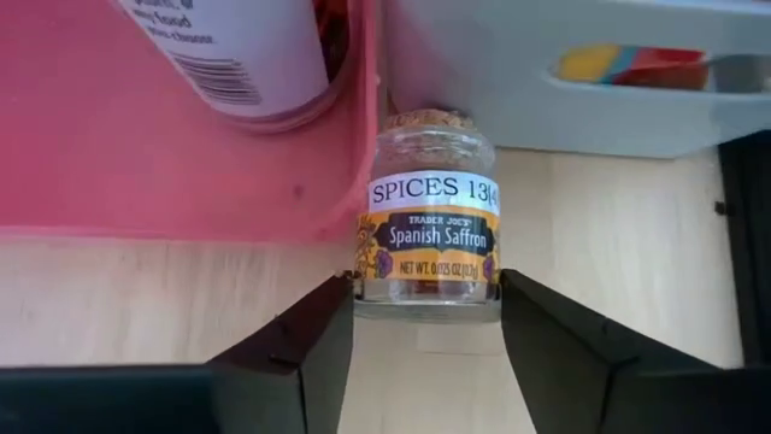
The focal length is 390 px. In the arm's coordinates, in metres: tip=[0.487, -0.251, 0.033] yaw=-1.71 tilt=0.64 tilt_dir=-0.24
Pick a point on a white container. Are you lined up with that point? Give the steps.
White container: at (235, 54)
Spot straight below the gripper: (425, 284)
Error right in the image ~ -0.048 m
Error up in the image ~ 0.049 m
Image right, in the arm's axes = (cos(yaw), sin(yaw)) = (cos(-1.71), sin(-1.71)) = (-0.139, -0.990)
Image up, in the arm's axes = (-sin(yaw), cos(yaw)) = (0.990, -0.139)
Move = error right * image right + error up * image up = -0.048 * (-0.139, -0.990) + 0.049 * (0.990, -0.139) = (0.055, 0.041) m
Target = tip + move = (0.487, -0.251) + (0.055, 0.041) = (0.542, -0.210) m
Distance to move = sqrt(0.055**2 + 0.041**2) = 0.069 m
Lined up (within 0.02 m)? 0.069 >= 0.02, so no
